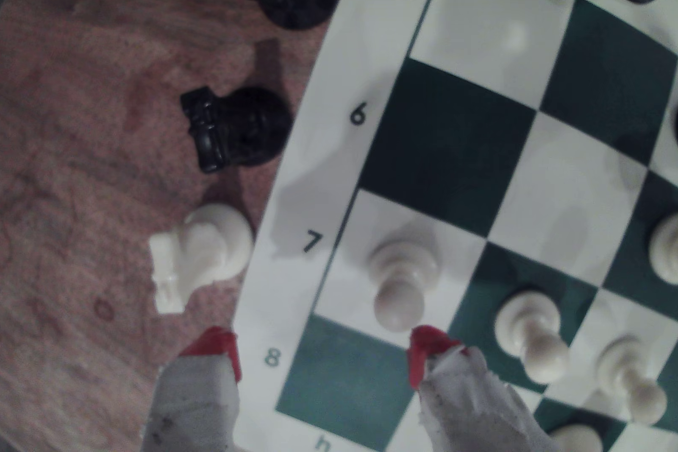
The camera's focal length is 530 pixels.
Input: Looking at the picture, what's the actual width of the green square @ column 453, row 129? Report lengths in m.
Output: 0.037 m.
